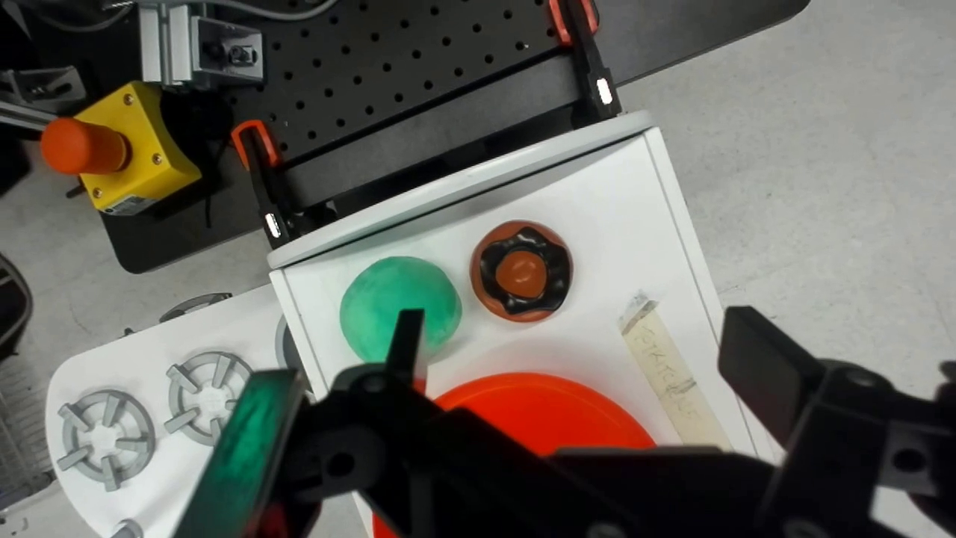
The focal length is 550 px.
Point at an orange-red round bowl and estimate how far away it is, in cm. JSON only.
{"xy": [537, 412], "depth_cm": 32.9}
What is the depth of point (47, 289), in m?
1.272
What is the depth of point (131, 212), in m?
0.441
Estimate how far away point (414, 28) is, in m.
0.428
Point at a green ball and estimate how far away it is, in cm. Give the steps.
Position in the image: (388, 292)
Edge pixels: (339, 318), (458, 295)
Span in pixels = sqrt((458 - 339)^2 + (318 - 295)^2) = 121 px
Physical span ≈ 6.6 cm
Distance = focal length * physical span / span in pixels = 550 * 6.6 / 121 = 30.0 cm
